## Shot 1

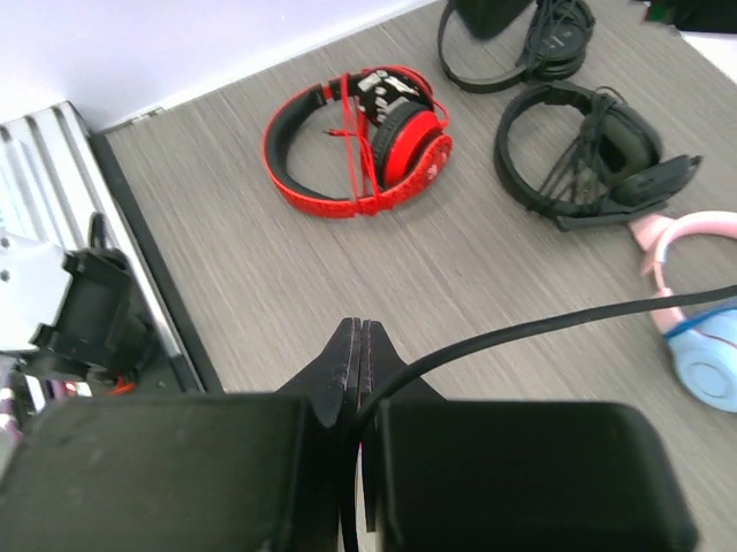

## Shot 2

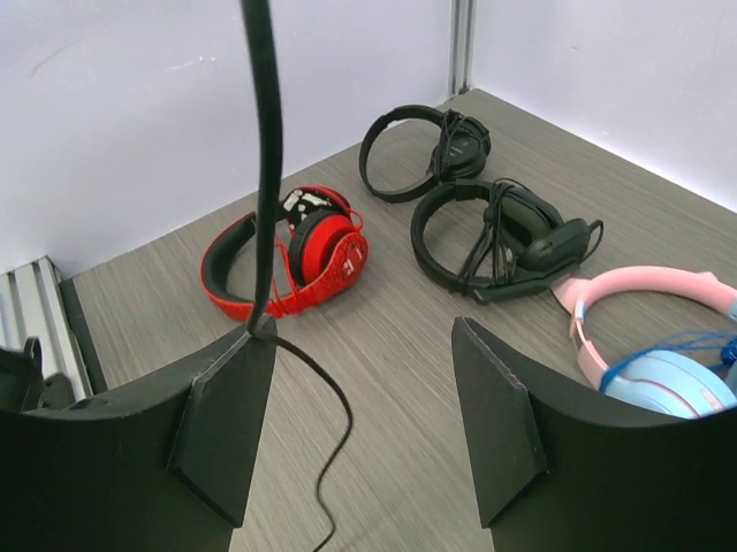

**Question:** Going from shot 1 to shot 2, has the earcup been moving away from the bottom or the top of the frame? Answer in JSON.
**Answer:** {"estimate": "the top"}

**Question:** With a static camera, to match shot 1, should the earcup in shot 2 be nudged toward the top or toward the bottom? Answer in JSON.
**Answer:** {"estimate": "toward the top"}

